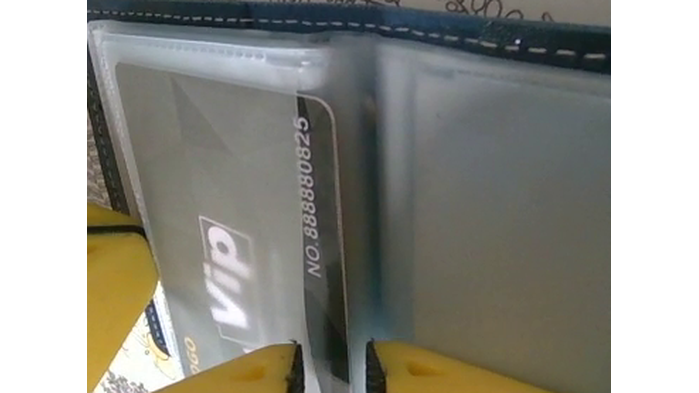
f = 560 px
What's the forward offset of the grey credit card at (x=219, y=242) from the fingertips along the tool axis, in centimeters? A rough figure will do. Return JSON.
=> {"answer_cm": 2}
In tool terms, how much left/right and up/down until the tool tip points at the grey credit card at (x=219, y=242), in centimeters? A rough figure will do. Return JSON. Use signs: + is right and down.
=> {"right_cm": -2, "down_cm": -1}
